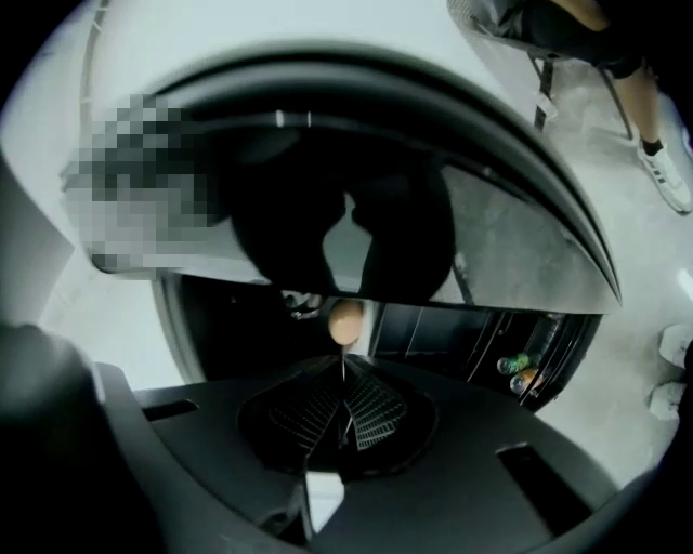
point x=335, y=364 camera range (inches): 3.2
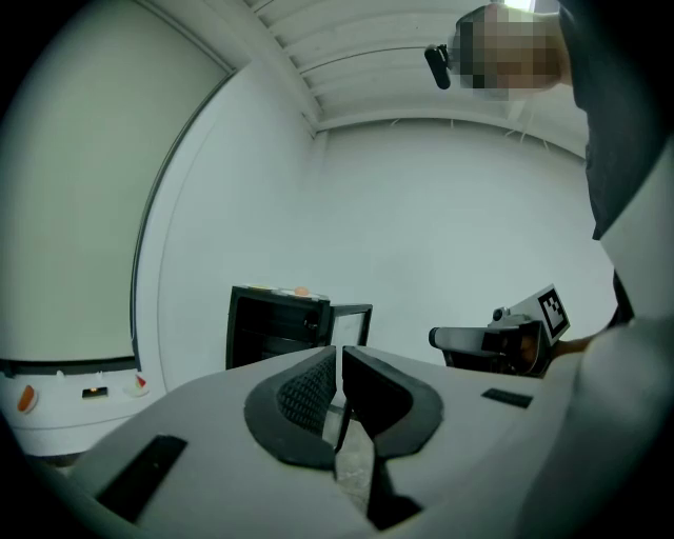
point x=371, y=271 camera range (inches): 44.8
